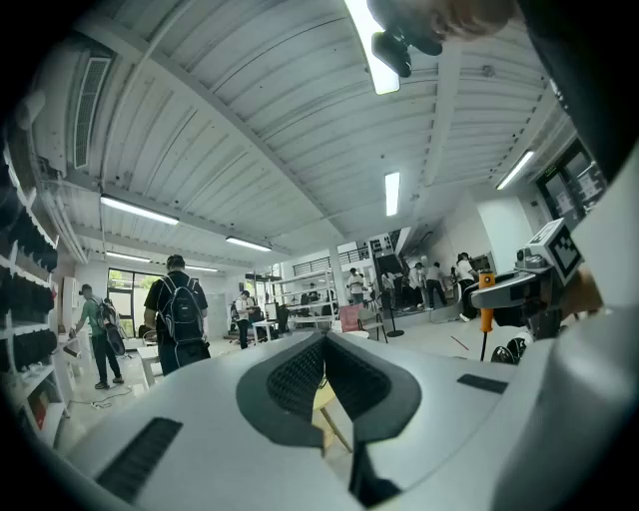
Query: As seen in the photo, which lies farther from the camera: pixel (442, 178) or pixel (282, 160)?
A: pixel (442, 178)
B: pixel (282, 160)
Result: A
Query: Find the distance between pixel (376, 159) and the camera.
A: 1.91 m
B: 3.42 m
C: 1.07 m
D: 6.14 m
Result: A
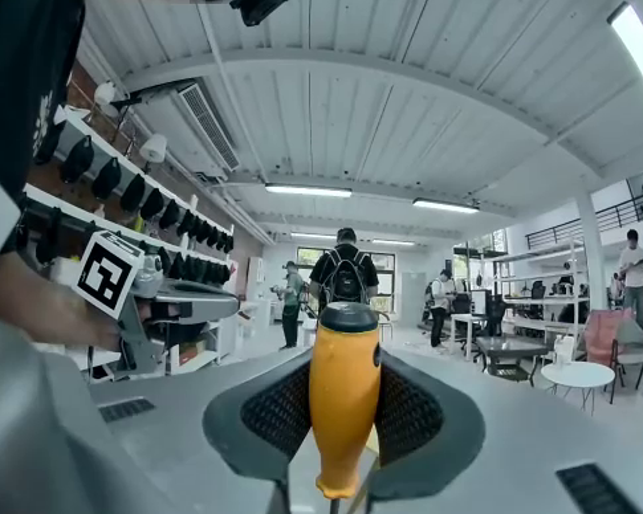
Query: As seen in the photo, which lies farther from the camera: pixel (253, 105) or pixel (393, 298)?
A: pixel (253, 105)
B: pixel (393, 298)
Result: B
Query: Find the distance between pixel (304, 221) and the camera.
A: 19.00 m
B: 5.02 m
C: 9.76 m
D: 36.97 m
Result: B
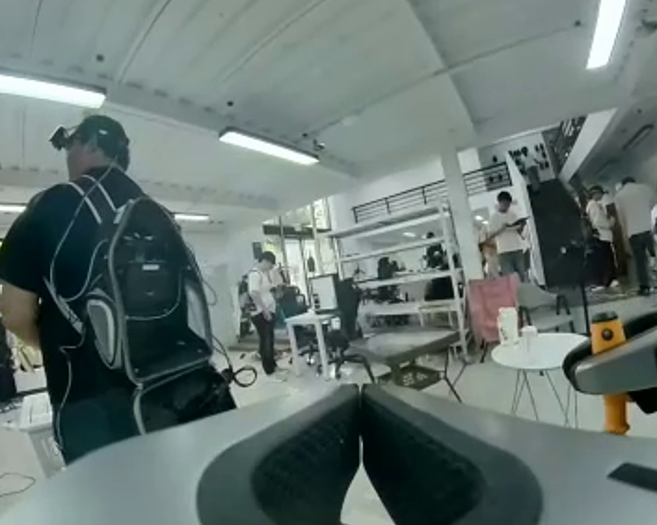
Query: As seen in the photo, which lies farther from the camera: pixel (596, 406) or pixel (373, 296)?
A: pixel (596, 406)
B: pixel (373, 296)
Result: B
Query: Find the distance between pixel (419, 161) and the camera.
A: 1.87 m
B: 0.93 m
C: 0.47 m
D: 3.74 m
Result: D
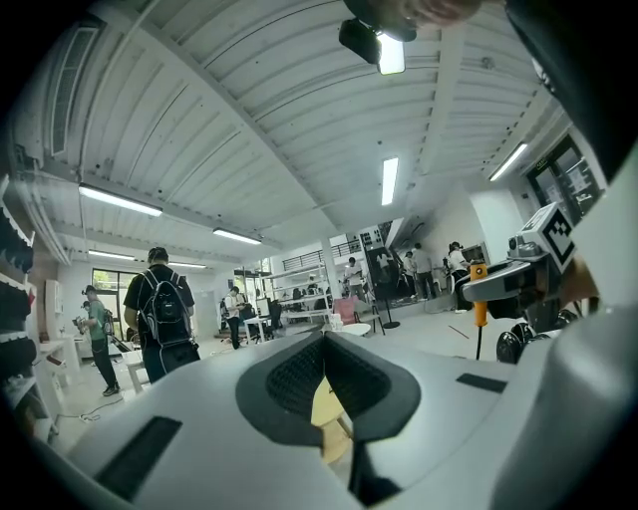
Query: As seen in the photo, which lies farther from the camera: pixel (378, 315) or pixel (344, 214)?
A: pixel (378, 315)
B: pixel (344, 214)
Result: B
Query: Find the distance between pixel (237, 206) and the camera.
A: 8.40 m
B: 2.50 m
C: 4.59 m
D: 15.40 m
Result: B
